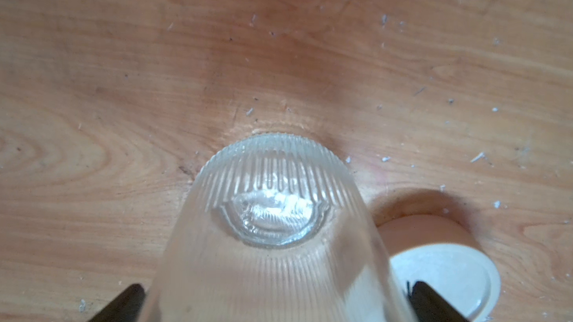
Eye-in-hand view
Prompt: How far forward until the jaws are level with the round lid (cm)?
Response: 3.1 cm

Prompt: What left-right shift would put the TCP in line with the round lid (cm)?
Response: right: 7.9 cm

